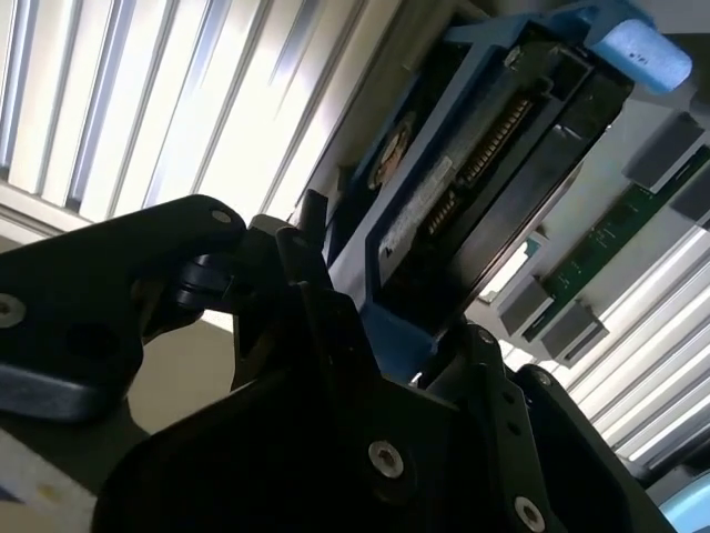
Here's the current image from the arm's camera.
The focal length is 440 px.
Q: How far is the disk seen at (478, 168) from me, looking through this camera?
A: It's 4.1 in away.
Q: Report the depth value at pixel (282, 136).
A: Somewhere near 9.4 in.
Q: Quick one: depth of pixel (280, 267)?
A: That's 4.4 in.
Q: Please give distance of pixel (635, 148) from the disk seen at (478, 168).
A: approx 7.1 in
Q: how far pixel (203, 52) from pixel (691, 362)
A: It comes to 14.7 in.
